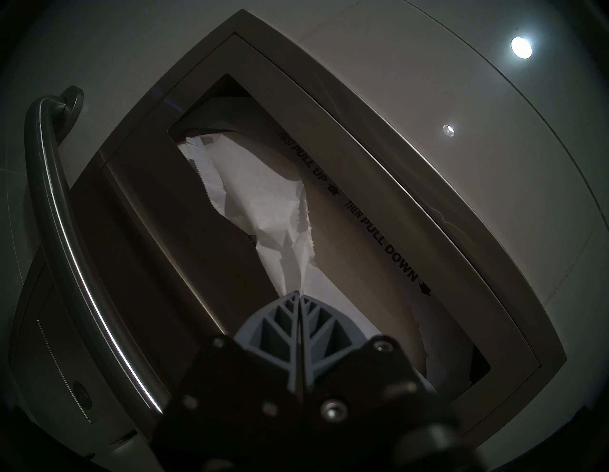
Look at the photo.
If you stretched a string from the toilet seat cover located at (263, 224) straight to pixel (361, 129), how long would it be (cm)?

They're about 10.2 cm apart.

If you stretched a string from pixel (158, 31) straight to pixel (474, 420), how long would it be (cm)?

They're about 49.7 cm apart.

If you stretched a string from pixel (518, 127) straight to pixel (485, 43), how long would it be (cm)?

They're about 8.9 cm apart.

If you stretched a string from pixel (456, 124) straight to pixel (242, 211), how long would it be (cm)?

They're about 17.3 cm apart.

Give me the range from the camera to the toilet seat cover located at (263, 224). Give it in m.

0.139 m from the camera.

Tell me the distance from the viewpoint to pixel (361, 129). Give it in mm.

166 mm.

